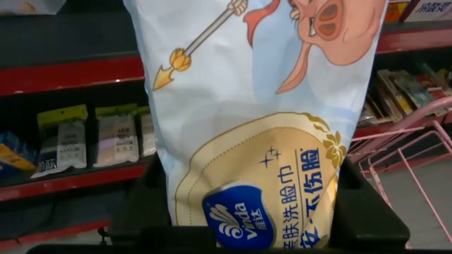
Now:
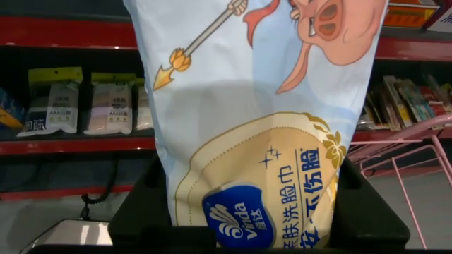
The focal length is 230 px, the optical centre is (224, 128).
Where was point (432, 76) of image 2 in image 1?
[426, 64]
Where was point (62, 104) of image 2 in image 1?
[71, 142]
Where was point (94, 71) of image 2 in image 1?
[98, 106]
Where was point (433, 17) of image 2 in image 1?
[407, 10]
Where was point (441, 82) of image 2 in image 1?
[436, 68]
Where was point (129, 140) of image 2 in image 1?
[137, 167]
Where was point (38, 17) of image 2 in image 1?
[42, 65]
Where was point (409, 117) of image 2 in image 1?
[409, 107]
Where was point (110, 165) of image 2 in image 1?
[121, 196]
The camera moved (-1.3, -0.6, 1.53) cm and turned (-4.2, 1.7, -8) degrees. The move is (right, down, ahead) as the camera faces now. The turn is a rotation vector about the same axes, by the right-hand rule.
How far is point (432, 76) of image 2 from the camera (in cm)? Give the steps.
Same point in image 1: (426, 64)
Lens distortion: small
With the camera's turn undone = (426, 64) rotated by (4.2, -1.7, 8) degrees = (426, 76)
Shift in x = 426 - 432 = -6 px, too small to triangulate
Depth by eye: about 102.2 cm
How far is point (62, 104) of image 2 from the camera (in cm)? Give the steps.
Same point in image 1: (71, 142)
Lens distortion: small
With the camera's turn undone = (71, 142) rotated by (4.2, -1.7, 8) degrees = (61, 103)
Shift in x = 61 - 62 = -1 px, too small to triangulate
Depth by eye: about 67.1 cm
